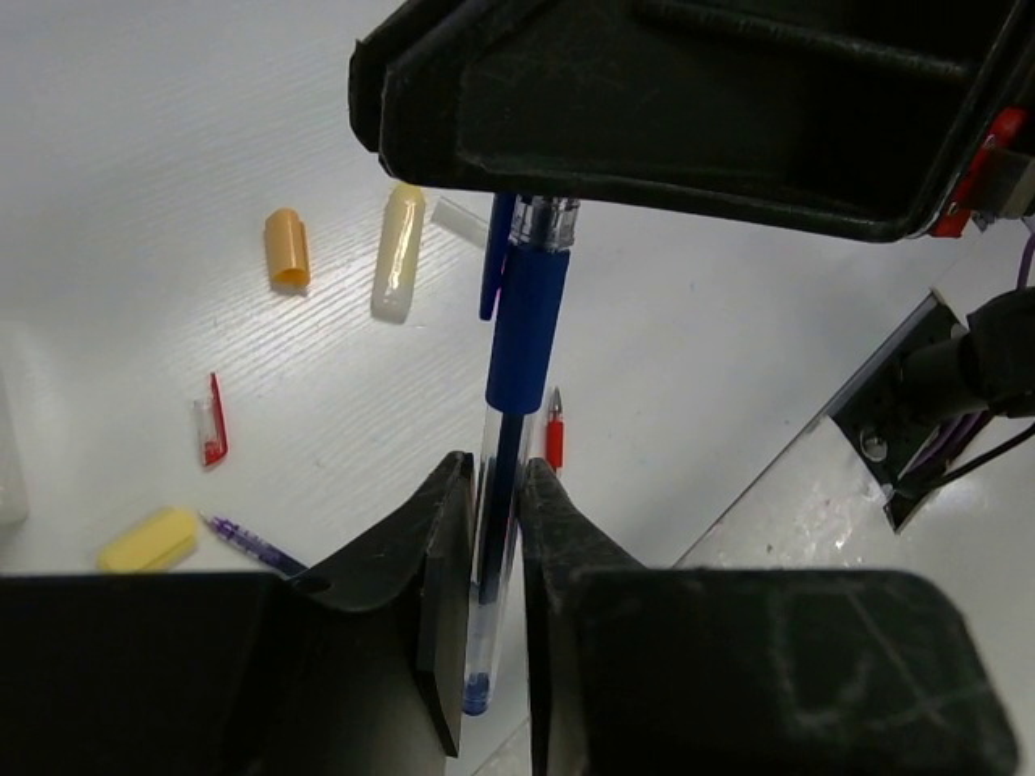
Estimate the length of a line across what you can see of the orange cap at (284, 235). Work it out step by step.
Actual size: about 4.4 cm
Endpoints: (282, 209), (290, 284)
Size in the image = sqrt((290 - 282)^2 + (284 - 209)^2) = 75 px
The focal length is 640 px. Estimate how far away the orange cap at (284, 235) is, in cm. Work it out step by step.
Distance = focal length * actual size / size in the image = 640 * 4.4 / 75 = 37.5 cm
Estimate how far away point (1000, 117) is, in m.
0.09
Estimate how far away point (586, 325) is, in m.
0.44
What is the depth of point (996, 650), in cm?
51.8
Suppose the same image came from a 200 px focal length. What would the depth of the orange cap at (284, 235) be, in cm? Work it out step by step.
Distance = focal length * actual size / size in the image = 200 * 4.4 / 75 = 11.7 cm
